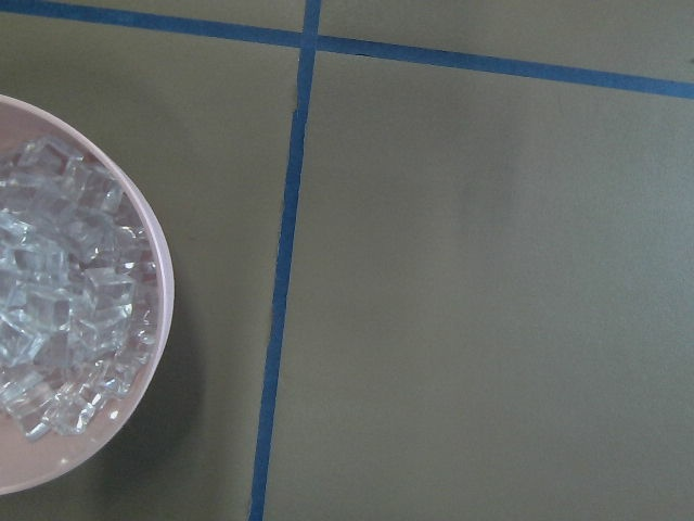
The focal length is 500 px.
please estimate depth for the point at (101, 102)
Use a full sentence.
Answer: The camera is separated from the point at (101, 102) by 33.2cm.
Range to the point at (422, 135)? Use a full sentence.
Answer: The distance from the camera to the point at (422, 135) is 33.9cm.
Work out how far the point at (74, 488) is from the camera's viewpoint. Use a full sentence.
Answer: The point at (74, 488) is at a depth of 34.8cm.
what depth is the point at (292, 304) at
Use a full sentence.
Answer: The point at (292, 304) is at a depth of 34.5cm.
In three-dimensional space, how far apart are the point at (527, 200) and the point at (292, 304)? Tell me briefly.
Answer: Straight-line distance, the point at (527, 200) to the point at (292, 304): 17.7cm.
